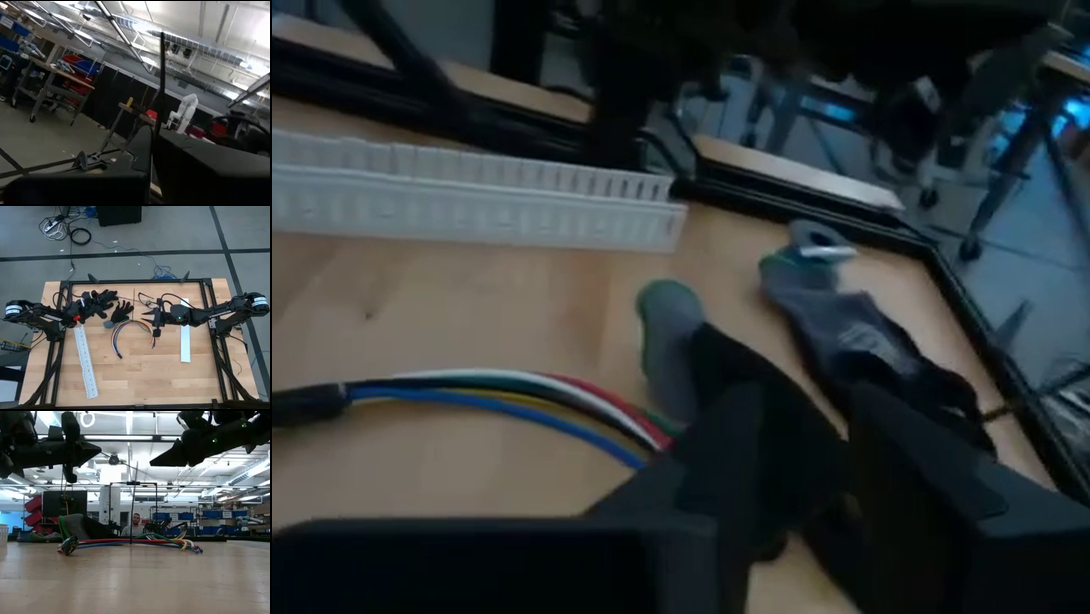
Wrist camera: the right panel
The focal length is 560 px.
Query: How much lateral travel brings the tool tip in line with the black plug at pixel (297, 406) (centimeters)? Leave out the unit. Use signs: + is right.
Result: -22.2
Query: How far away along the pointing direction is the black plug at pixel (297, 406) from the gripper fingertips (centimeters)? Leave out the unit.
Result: 12.4
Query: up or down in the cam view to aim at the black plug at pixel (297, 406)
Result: down
